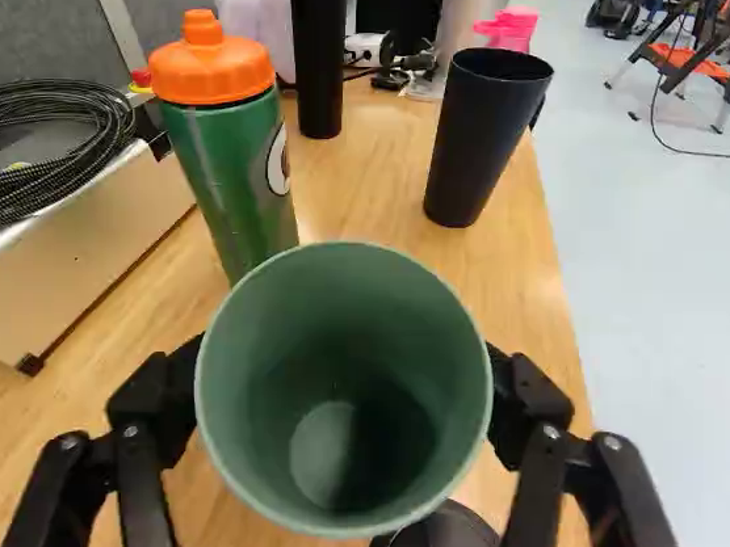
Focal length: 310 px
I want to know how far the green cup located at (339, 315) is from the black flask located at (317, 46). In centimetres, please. Around 40.9 centimeters.
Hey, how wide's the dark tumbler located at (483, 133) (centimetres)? Around 7.5 centimeters.
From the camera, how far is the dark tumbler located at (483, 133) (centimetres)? Around 28.0 centimeters.
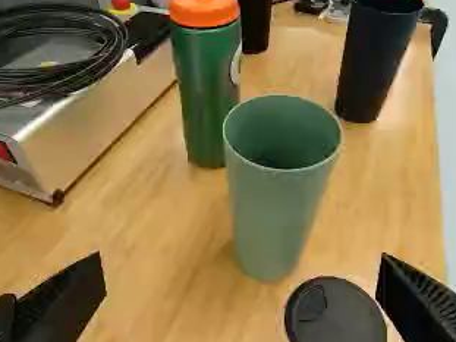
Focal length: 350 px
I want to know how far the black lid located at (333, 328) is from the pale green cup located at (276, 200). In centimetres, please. Around 15.0 centimeters.
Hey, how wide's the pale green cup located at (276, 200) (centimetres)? Around 6.9 centimeters.
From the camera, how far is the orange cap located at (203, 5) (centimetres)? Around 32.2 centimeters.
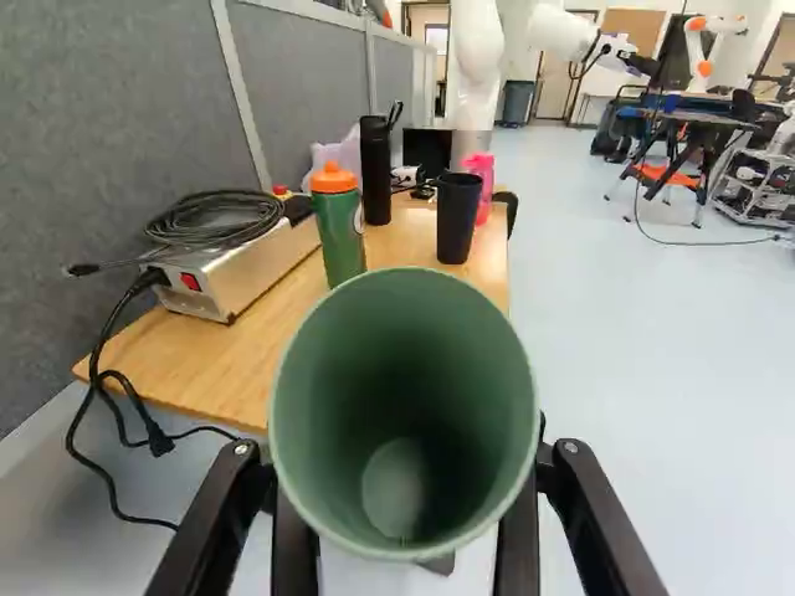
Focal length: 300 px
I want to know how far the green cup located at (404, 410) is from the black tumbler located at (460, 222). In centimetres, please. Around 46.2 centimeters.
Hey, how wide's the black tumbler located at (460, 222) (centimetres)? Around 7.6 centimeters.
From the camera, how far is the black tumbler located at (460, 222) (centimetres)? Around 56.8 centimeters.
